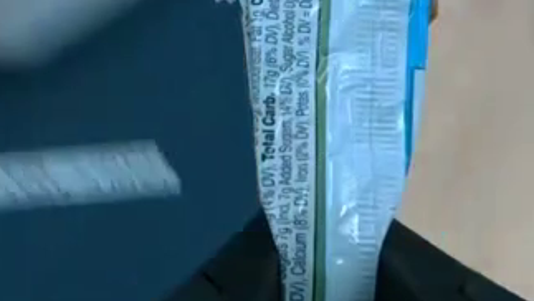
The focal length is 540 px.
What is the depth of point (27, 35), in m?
0.226
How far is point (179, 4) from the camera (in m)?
0.261
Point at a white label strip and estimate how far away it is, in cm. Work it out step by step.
Position in the image: (91, 174)
Endpoints: (32, 153), (36, 207)
Size in the image = sqrt((36 - 32)^2 + (207 - 153)^2) = 54 px
Real size ≈ 2.2 cm
Depth = focal length * real size / size in the image = 540 * 2.2 / 54 = 22.0 cm
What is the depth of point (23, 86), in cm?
21.8
